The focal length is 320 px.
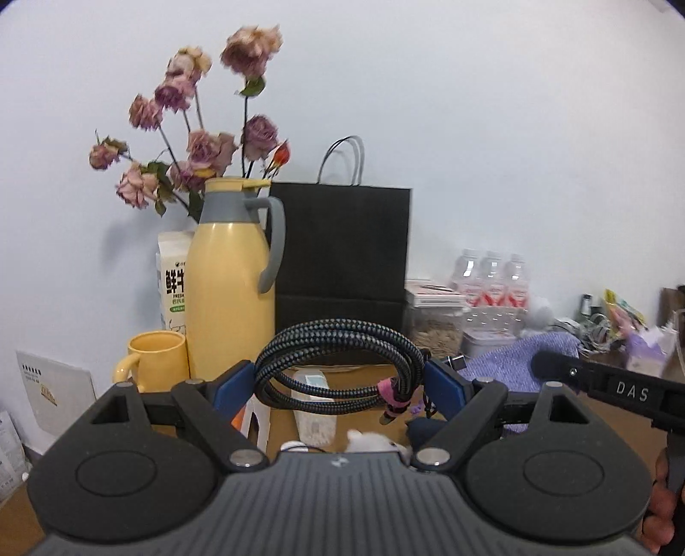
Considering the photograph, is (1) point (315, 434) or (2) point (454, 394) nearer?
(2) point (454, 394)

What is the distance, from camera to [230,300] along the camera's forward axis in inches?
16.01

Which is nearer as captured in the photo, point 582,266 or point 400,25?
point 400,25

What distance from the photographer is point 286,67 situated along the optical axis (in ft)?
1.908

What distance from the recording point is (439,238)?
66.4cm

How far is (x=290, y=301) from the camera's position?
0.561 metres

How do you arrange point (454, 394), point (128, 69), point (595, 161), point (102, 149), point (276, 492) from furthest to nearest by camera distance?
point (595, 161) → point (128, 69) → point (102, 149) → point (454, 394) → point (276, 492)

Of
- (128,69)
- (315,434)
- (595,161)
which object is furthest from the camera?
(595,161)

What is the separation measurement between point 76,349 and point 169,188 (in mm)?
615

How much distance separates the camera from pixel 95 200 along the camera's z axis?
2.001 ft

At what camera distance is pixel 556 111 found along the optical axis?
0.614 meters

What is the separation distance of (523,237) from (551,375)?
1.985 ft

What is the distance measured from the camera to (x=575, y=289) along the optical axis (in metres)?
0.701

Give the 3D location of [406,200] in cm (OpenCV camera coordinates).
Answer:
(11.2, -14.6, 52.6)

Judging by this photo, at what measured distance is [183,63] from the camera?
0.367 metres

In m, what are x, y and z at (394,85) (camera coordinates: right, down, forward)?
(0.118, -0.443, 0.599)

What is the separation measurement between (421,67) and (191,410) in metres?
0.776

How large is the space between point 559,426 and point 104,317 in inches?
35.40

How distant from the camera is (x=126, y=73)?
21.65 inches

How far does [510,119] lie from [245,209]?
2.138ft

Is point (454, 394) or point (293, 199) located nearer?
point (454, 394)

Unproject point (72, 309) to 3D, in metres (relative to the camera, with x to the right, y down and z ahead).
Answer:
(-0.744, 0.065, 0.653)

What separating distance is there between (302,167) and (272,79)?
22.5 cm
